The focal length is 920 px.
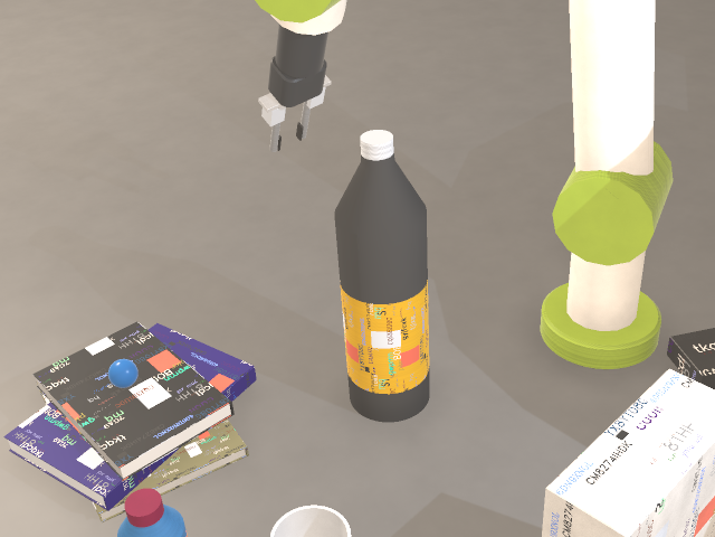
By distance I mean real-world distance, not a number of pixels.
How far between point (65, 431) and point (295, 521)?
0.299 m

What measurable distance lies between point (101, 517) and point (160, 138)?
83.3 cm

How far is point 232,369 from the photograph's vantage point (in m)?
1.005

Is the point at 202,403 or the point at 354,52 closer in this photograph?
the point at 202,403

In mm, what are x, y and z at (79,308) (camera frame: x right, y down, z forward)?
(-355, 51, 1174)

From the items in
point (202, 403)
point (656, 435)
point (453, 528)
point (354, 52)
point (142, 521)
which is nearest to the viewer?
point (656, 435)

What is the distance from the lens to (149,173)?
1.467 metres

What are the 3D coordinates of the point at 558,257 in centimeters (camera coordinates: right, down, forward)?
(26.3, -1.4, 120.6)

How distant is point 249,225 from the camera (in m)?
1.318

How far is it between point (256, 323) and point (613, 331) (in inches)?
16.61

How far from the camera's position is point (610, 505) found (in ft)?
1.906

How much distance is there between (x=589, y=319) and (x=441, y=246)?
280 millimetres

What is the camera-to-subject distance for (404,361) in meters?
0.929

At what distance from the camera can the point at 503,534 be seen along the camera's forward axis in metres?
0.843

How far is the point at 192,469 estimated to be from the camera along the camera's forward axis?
35.99 inches

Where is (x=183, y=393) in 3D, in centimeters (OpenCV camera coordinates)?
(-18.0, 12.9, 95.0)

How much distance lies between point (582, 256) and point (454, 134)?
0.602 meters

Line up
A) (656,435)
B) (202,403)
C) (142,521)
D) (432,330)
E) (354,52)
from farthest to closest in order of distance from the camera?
(354,52)
(432,330)
(202,403)
(142,521)
(656,435)

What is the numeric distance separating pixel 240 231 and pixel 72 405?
430mm

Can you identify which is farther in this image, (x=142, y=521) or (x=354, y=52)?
(x=354, y=52)

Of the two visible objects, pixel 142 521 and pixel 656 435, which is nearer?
pixel 656 435

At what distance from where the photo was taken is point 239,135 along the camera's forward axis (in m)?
1.562

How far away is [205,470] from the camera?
92.3 centimetres
